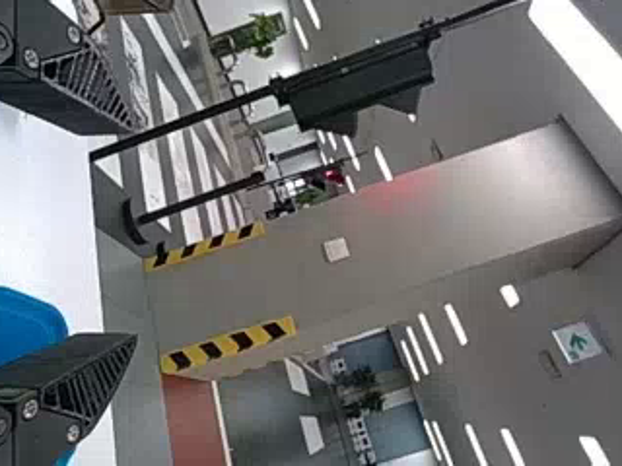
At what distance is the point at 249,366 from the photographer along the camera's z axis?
9.434ft

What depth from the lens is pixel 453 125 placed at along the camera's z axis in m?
4.197

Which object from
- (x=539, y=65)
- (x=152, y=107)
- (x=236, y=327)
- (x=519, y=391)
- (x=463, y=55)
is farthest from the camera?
(x=519, y=391)

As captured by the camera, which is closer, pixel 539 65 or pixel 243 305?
pixel 243 305

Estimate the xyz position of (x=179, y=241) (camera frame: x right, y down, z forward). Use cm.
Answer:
(-108.6, 7.3, 341.6)

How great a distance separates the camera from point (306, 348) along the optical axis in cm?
287.6

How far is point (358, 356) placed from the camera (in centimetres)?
987.3

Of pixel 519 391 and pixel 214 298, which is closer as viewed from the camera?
pixel 214 298

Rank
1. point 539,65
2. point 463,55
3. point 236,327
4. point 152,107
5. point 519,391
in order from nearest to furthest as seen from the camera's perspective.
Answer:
point 236,327 < point 539,65 < point 463,55 < point 152,107 < point 519,391

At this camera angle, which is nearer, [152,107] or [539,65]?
[539,65]

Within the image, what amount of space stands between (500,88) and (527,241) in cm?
142.6

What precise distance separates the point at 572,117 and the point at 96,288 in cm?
276.4

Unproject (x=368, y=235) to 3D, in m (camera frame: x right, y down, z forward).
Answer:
(0.326, 0.017, 2.475)

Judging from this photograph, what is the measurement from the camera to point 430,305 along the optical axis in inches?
111.76

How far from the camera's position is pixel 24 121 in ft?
1.716

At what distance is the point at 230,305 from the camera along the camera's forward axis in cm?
241.5

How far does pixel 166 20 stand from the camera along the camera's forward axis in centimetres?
628.6

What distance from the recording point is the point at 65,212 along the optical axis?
0.552 meters

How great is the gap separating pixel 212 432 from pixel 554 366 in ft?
9.618

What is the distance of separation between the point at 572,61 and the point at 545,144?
0.466 meters

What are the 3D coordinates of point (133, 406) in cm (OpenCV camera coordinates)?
(-84.0, 82.2, 193.0)

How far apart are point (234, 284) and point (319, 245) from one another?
55.3 cm

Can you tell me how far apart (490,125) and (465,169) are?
1187 millimetres
